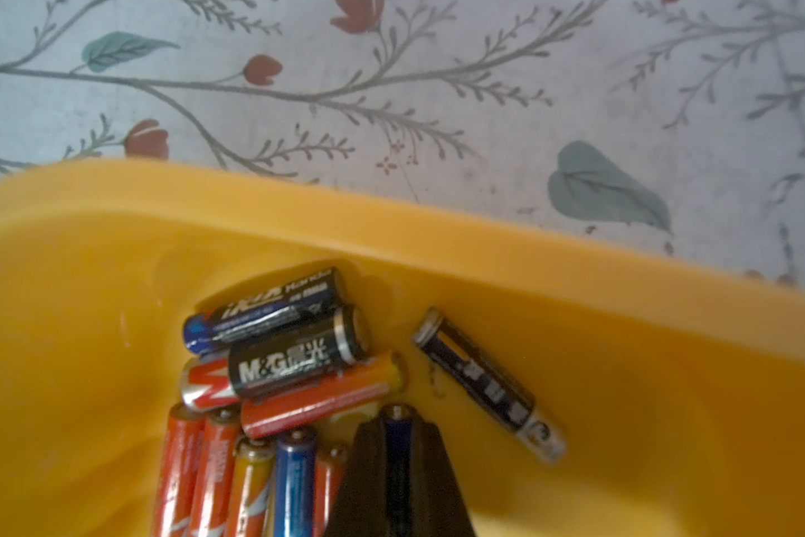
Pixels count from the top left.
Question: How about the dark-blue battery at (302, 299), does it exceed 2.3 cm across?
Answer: Nope

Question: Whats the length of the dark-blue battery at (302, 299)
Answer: 4.4 cm

